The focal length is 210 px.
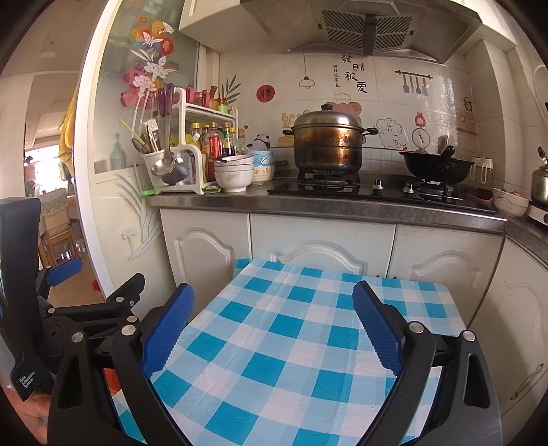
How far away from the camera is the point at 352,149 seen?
0.634 metres

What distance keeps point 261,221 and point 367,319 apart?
0.521 metres

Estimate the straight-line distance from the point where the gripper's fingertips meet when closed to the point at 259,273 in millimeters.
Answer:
449

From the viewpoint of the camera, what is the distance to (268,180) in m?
0.798

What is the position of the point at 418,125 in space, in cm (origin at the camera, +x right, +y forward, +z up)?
(69.5, 76.7, 49.2)

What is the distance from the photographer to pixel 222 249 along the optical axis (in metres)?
0.686

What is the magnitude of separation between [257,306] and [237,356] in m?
0.142

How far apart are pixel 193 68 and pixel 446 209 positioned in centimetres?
128.4

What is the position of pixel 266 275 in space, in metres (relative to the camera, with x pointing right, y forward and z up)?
(-0.025, 0.558, -0.131)

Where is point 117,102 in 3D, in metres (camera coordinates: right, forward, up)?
(-0.589, 0.516, 0.464)

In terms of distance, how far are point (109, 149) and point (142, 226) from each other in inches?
13.65

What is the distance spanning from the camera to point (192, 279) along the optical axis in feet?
2.591

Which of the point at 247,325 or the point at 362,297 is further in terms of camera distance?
the point at 247,325

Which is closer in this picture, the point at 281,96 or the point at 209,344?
the point at 209,344

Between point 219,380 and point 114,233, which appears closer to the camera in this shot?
point 219,380

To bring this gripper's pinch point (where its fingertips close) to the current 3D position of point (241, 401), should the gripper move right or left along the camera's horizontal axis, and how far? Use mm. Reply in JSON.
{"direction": "left", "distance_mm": 49}

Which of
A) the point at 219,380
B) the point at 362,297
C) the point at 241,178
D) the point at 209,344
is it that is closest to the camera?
the point at 362,297

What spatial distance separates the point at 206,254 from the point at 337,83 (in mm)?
987

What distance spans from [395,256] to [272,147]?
2.676ft

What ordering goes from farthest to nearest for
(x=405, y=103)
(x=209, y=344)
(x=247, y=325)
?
1. (x=405, y=103)
2. (x=247, y=325)
3. (x=209, y=344)

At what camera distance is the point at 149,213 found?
2.536ft

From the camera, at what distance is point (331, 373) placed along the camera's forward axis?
268mm

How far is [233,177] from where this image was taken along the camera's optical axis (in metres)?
0.607

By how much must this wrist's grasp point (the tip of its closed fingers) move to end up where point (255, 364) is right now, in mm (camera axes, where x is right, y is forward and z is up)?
(-34, 161, -188)

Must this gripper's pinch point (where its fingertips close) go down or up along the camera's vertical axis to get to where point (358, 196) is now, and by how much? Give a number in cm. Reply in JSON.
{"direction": "up", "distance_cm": 11.3}

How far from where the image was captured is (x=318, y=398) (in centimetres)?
22.4

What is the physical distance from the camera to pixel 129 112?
22.98 inches
